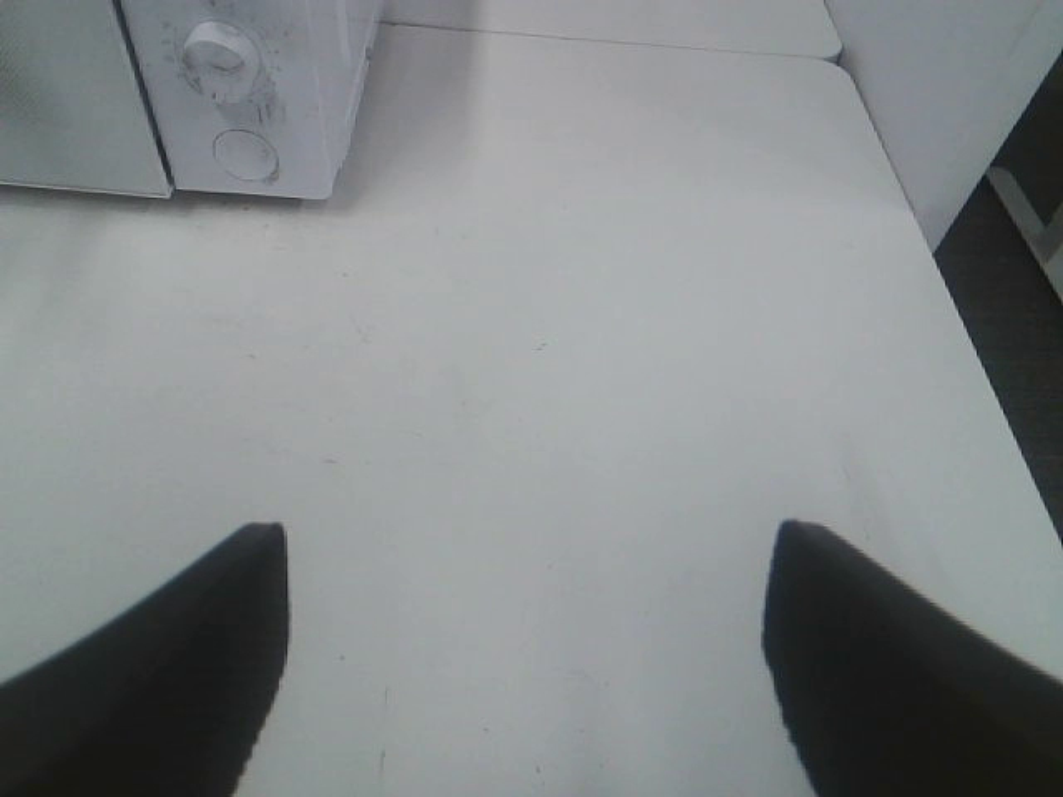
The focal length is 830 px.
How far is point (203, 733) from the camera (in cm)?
9.0
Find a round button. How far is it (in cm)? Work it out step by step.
Pixel: (244, 153)
Opposite edges: (215, 155), (276, 155)
Size in pixels = 276 - 215 = 61 px
Physical size ≈ 3.6 cm
Distance = focal length · physical size / size in pixels = 830 · 3.6 / 61 = 49.0 cm
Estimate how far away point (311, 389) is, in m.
0.44
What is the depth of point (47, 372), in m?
0.43
